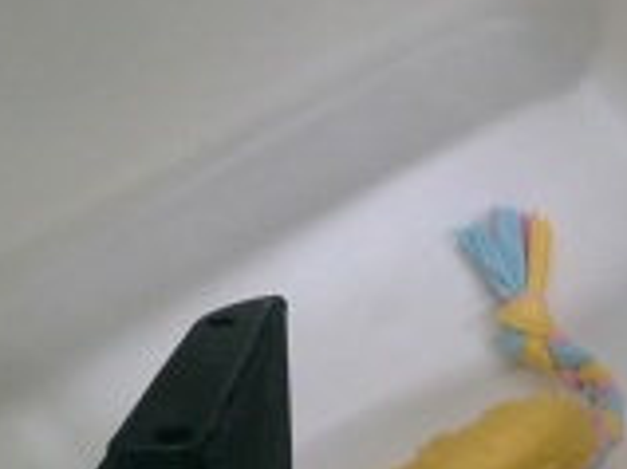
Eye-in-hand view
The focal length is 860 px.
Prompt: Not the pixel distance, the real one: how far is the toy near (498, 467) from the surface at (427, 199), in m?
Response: 0.106 meters

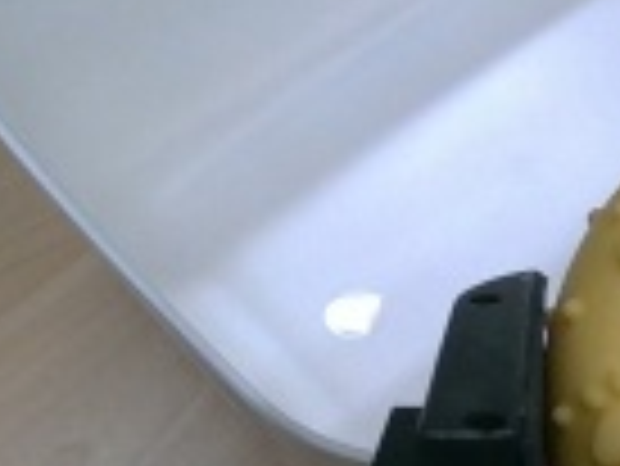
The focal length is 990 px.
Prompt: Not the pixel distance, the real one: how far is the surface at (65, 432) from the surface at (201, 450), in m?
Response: 0.040 meters

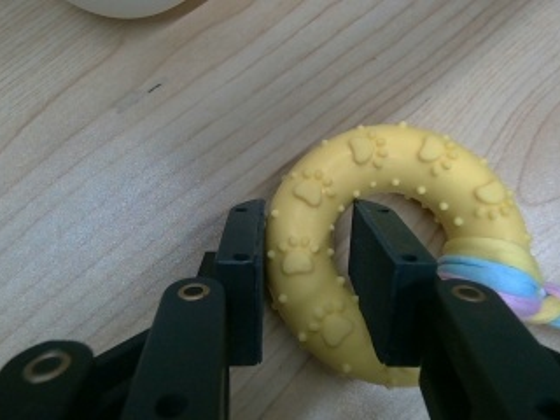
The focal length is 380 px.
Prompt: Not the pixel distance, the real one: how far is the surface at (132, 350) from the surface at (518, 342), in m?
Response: 0.063 meters

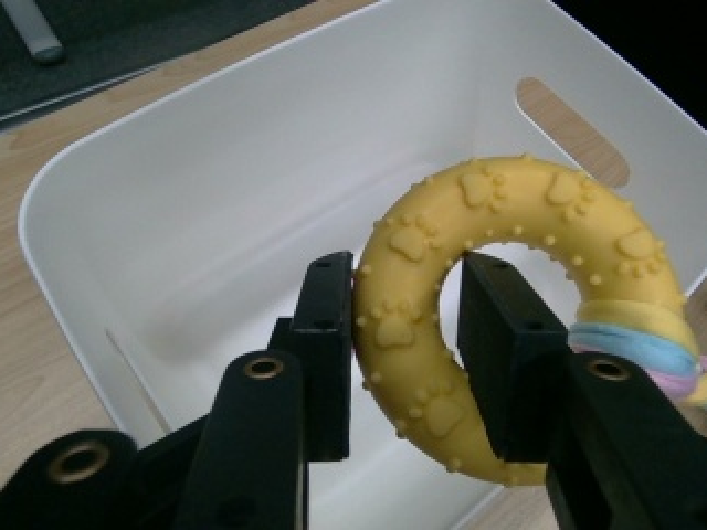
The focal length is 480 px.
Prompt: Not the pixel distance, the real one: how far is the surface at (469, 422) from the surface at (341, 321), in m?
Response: 0.028 meters

